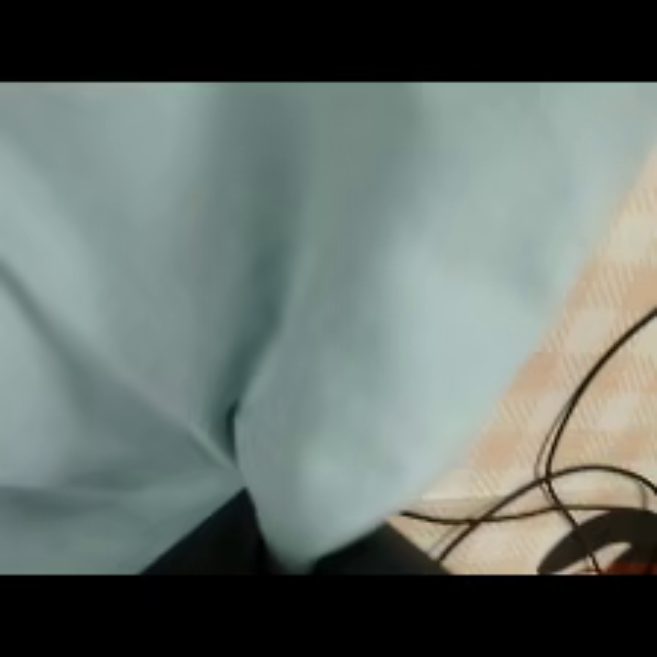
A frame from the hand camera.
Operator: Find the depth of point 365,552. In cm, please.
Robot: The camera is 14.4 cm from point 365,552.
